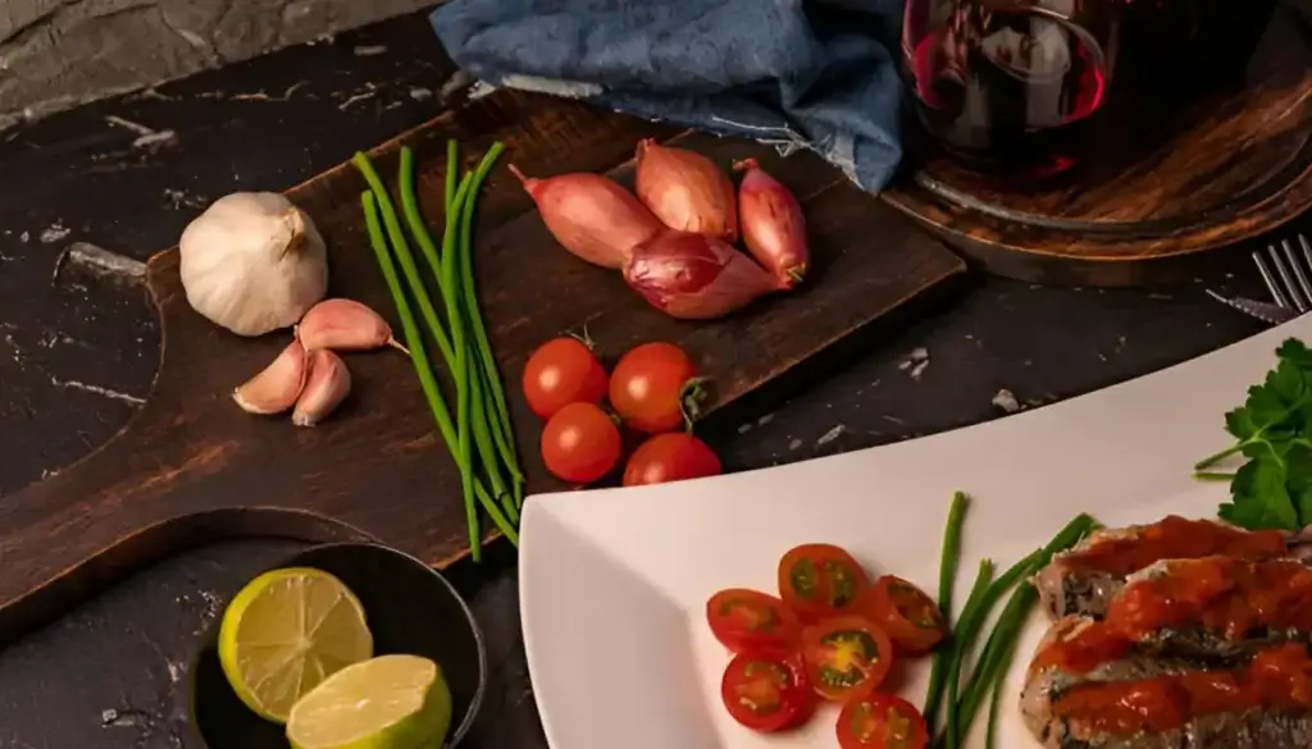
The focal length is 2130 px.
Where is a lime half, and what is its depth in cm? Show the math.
Pixel: (290, 638)
Edges: (231, 684), (349, 590)
Span in pixels = √((349 − 231)² + (684 − 590)²) = 151 px
True span ≈ 4.6 cm
Distance from the camera = focal length × true span / span in pixels = 2130 × 4.6 / 151 = 64.9 cm
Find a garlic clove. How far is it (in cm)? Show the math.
Pixel: (344, 328)
Edges: (296, 325), (404, 346)
Span in pixels = √((404 − 296)² + (346 − 325)²) = 110 px
True span ≈ 3.8 cm
Distance from the camera = focal length × true span / span in pixels = 2130 × 3.8 / 110 = 73.6 cm
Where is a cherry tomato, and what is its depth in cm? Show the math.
Pixel: (670, 460)
Edges: (624, 467), (714, 453)
Span in pixels = √((714 − 624)² + (467 − 453)²) = 91 px
True span ≈ 3.0 cm
Distance from the camera = focal length × true span / span in pixels = 2130 × 3.0 / 91 = 70.2 cm
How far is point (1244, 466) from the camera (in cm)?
68.2
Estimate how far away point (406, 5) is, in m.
0.896
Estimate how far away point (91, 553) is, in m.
0.691
